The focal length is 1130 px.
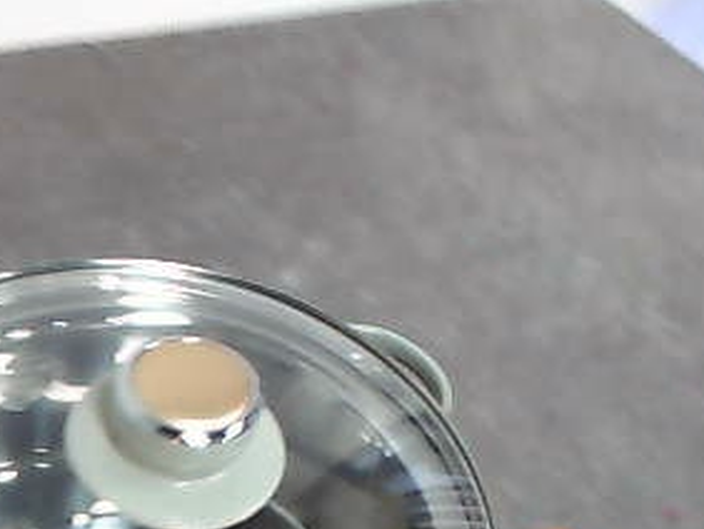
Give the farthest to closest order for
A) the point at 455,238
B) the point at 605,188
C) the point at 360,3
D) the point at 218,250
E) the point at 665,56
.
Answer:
the point at 665,56 > the point at 360,3 > the point at 605,188 > the point at 455,238 > the point at 218,250

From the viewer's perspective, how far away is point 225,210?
2.428 feet

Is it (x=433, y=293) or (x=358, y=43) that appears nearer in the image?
(x=433, y=293)

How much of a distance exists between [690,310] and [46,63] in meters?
0.482

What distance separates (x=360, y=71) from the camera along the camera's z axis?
0.938 m

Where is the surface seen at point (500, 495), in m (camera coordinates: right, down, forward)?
(0.081, 0.126, 0.609)

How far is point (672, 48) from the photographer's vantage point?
1.131 meters

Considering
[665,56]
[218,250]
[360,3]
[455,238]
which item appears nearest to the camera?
[218,250]

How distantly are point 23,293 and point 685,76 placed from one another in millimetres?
810

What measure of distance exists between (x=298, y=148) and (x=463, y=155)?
132 millimetres

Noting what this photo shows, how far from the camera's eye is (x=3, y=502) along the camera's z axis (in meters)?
0.443

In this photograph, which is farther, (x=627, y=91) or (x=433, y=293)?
(x=627, y=91)

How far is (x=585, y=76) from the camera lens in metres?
1.036

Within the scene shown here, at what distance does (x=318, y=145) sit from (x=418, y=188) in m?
0.078

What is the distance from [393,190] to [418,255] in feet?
0.236

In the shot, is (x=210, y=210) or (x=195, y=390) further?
(x=210, y=210)

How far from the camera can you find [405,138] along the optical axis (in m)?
0.872

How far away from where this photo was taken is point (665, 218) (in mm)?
876

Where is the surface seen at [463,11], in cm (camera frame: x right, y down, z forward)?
(10.1, -23.0, 108.0)

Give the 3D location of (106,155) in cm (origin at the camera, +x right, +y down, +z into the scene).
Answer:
(-16.1, -7.1, 75.3)

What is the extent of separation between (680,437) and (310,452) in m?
0.307

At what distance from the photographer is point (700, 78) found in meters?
1.094

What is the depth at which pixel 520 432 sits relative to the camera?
0.649 m
